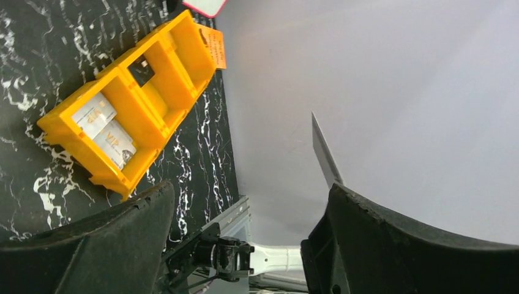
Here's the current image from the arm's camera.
With 500 millimeters more along my pointing direction, would I still be short of the pale printed credit card at (96, 113)?
A. Yes
B. No
=> B. No
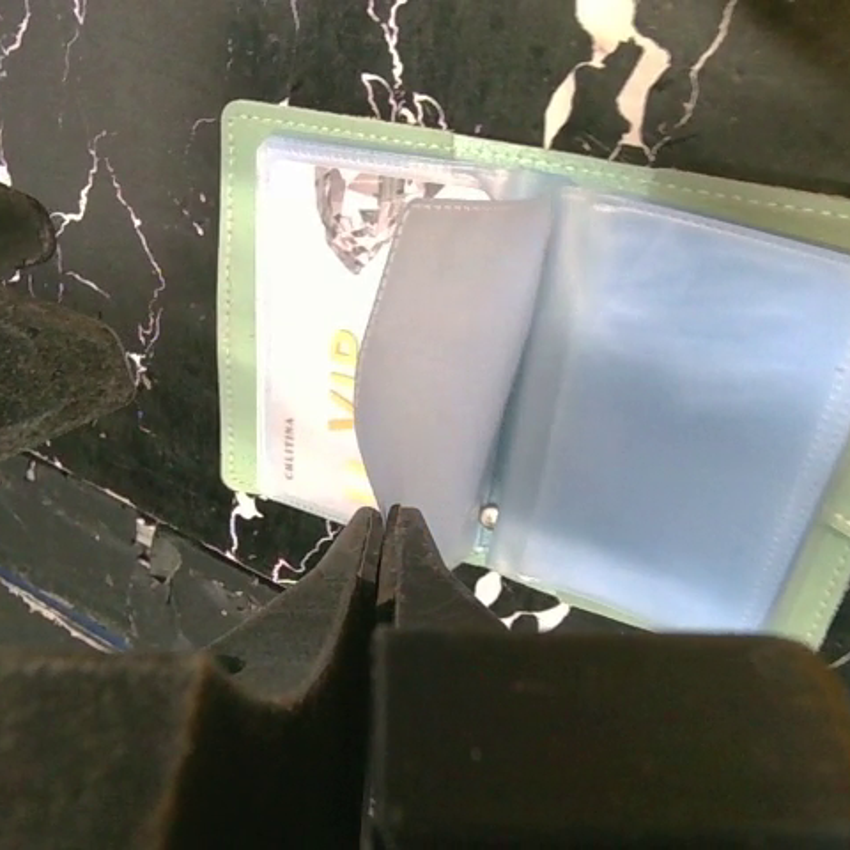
With 10 millimeters more along my pointing direction, would I still be short of the card holder at (618, 349)?
A. No
B. Yes
=> B. Yes
